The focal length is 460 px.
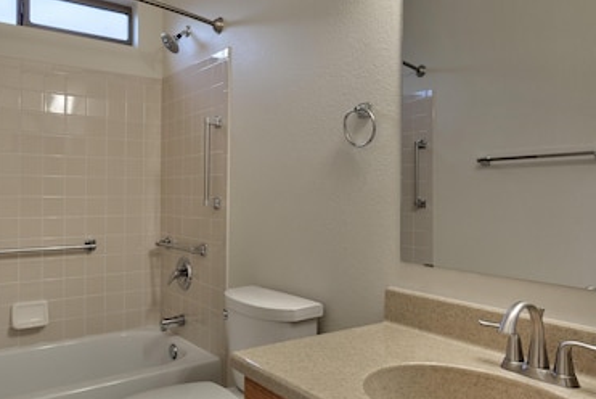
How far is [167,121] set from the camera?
285 centimetres

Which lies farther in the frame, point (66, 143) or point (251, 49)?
point (66, 143)

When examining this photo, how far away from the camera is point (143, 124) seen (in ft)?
9.44

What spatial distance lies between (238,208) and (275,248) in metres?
0.34

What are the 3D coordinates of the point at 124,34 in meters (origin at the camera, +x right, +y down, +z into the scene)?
(-1.12, -1.05, 2.93)

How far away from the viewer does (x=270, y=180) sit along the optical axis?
1.94 metres

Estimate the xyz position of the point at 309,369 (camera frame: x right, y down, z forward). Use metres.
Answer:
(0.02, 0.37, 0.97)

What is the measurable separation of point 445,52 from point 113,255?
2243 mm

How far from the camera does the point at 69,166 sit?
261cm

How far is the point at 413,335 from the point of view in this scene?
126 centimetres

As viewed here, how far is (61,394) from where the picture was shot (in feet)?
6.11

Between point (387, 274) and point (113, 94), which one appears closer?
point (387, 274)

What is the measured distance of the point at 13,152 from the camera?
2453 mm

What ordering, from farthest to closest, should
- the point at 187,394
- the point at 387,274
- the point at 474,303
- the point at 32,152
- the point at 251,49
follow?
the point at 32,152, the point at 251,49, the point at 187,394, the point at 387,274, the point at 474,303

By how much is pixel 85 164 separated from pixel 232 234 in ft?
3.65

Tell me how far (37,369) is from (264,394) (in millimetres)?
1945

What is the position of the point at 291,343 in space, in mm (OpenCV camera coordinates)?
(-18, 368, 1148)

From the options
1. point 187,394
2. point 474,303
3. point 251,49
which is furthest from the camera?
point 251,49

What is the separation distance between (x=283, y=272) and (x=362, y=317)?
0.45 metres

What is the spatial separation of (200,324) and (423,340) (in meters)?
1.51

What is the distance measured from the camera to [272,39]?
1.96 m

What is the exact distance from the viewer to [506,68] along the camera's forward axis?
46.8 inches

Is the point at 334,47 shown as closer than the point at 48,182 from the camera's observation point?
Yes
